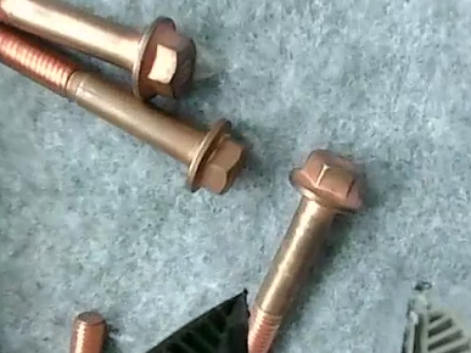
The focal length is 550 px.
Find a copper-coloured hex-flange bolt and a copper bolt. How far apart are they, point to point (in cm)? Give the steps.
Copper-coloured hex-flange bolt: at (158, 57), depth ≈ 13.1 cm
Copper bolt: at (213, 156), depth ≈ 13.7 cm
Offset in the image plane ≈ 2.6 cm
Depth offset = 13.7 − 13.1 = 0.6 cm
Total distance = √(offset in the image plane² + depth offset²) = √(2.6² + 0.6²) = 2.7 cm
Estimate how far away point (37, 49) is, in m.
0.142
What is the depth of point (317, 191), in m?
0.134
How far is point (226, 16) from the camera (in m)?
0.141
